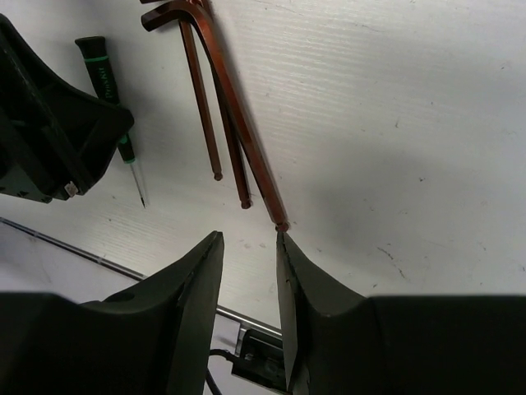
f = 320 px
**From the camera's view, which side of the hex key @ x=198, y=14 should I push, right or left, to slide it away from the thin screwdriver @ x=92, y=47?**
left

**Gripper's leading side when heading for the thin screwdriver @ x=92, y=47, camera view: left or right?**
left

